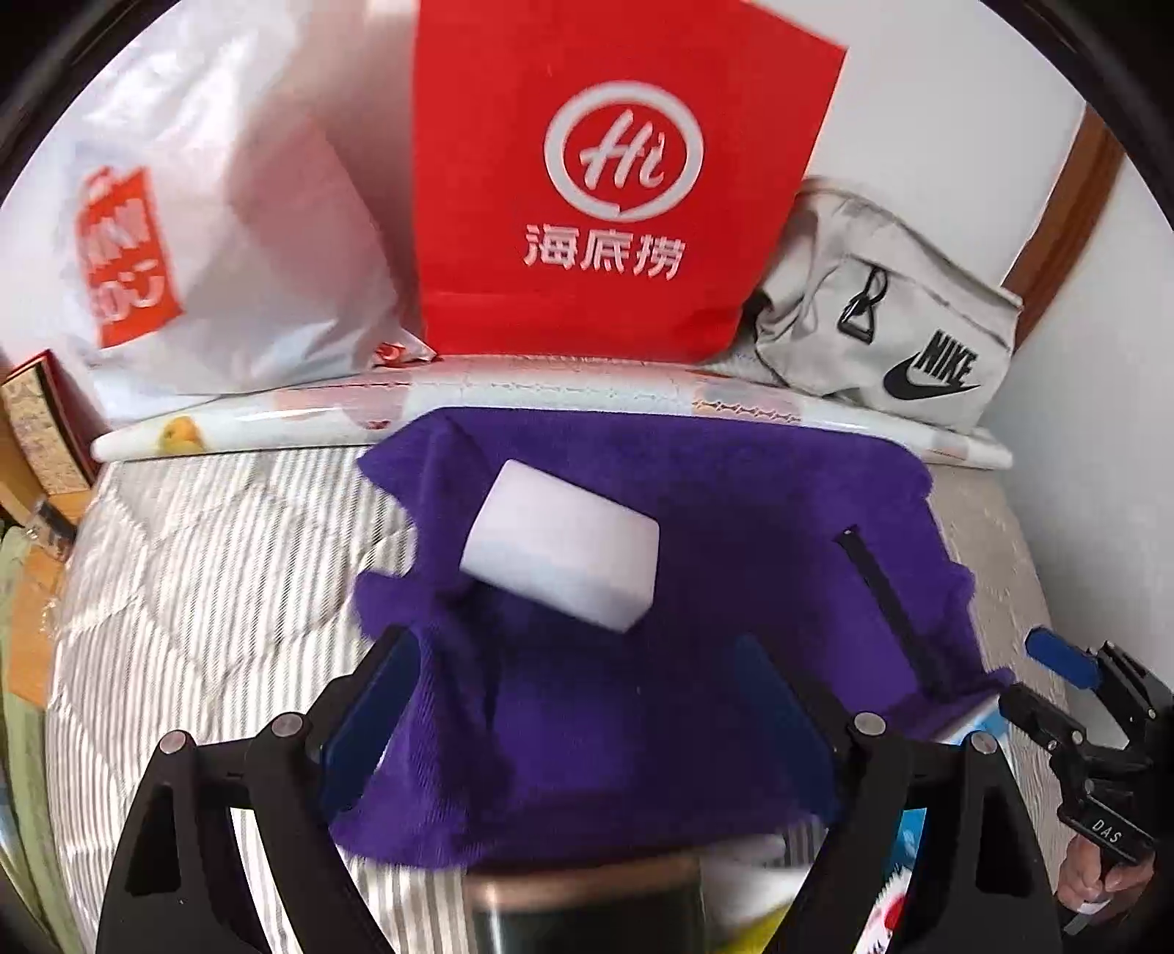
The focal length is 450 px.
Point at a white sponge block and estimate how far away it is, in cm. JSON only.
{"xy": [560, 553], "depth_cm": 18.7}
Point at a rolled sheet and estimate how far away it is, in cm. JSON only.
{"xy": [549, 396], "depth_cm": 23.9}
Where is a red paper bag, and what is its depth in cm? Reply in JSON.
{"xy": [615, 183], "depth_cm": 19.8}
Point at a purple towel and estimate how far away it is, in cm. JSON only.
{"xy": [695, 529], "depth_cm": 25.1}
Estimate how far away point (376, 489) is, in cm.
23.5
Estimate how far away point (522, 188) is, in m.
0.197
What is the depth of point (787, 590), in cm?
24.1
